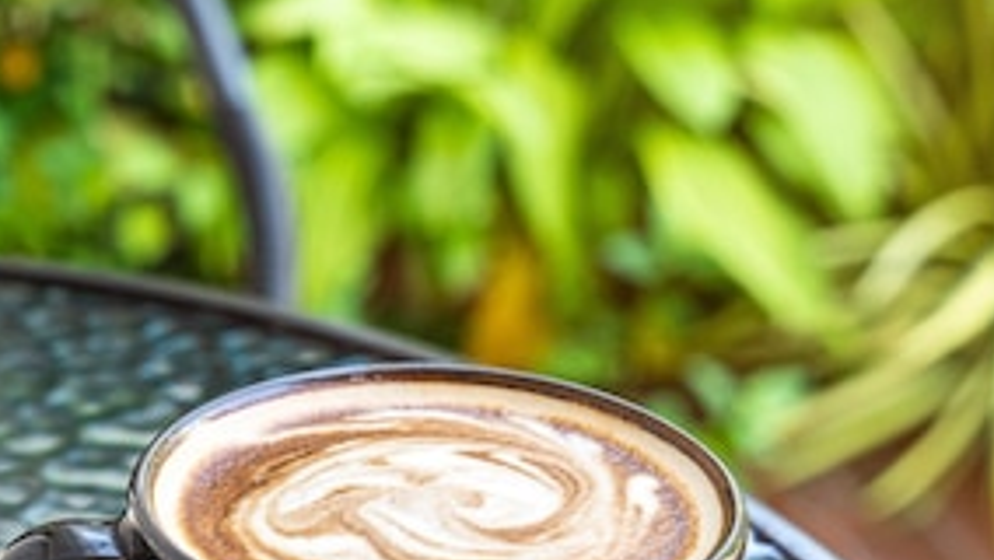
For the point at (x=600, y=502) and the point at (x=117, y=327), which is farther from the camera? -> It would be the point at (x=117, y=327).
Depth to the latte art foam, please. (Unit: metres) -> It's about 0.584 m away.
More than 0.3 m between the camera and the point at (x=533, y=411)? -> yes
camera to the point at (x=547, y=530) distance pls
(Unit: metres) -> Maybe 0.577 m.
